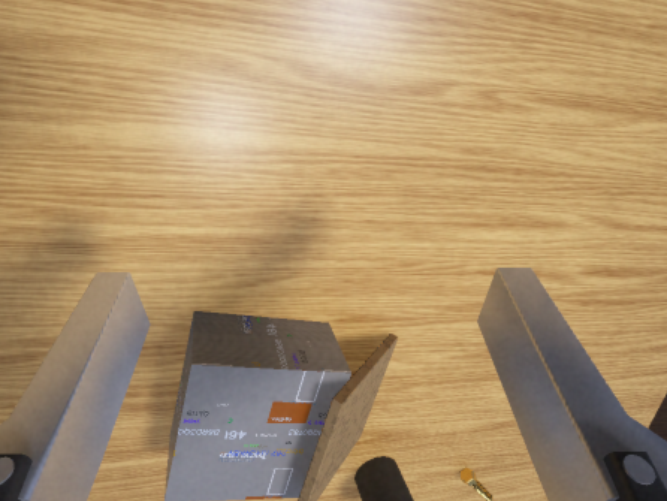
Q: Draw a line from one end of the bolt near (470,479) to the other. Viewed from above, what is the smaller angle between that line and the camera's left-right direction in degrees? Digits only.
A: 55
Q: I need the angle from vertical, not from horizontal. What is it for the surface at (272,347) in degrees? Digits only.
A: 0
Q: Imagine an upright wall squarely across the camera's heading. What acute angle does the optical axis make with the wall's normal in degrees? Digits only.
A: 59
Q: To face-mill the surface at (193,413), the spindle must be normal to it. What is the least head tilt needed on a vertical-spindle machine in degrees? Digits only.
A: 0
